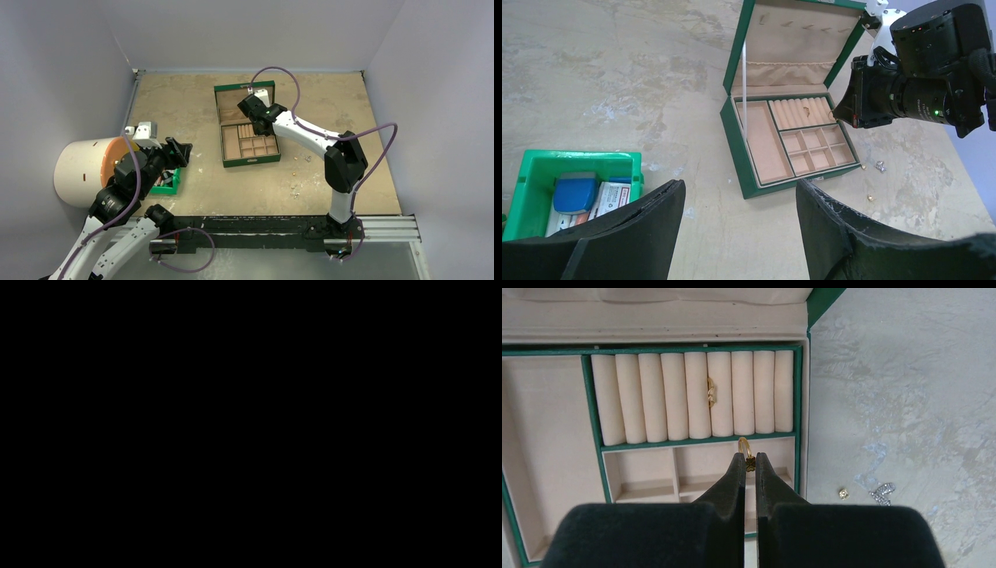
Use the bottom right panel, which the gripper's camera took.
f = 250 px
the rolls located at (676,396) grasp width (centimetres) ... 1.5
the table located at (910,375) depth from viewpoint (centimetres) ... 26.9
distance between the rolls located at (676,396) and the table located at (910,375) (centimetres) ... 24.2
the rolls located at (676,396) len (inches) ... 2.4
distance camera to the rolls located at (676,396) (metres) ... 0.179
